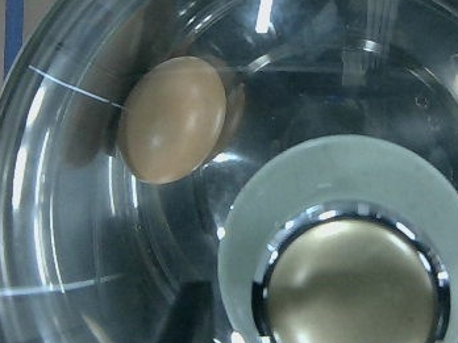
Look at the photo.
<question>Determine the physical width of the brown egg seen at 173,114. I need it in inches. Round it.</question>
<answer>That'd be about 2 in.</answer>
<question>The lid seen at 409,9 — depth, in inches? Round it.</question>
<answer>10 in from the camera.</answer>
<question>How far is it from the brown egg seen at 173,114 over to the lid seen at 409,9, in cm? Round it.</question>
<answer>My estimate is 11 cm.</answer>
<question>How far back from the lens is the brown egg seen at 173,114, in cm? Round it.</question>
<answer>It's about 26 cm away.</answer>
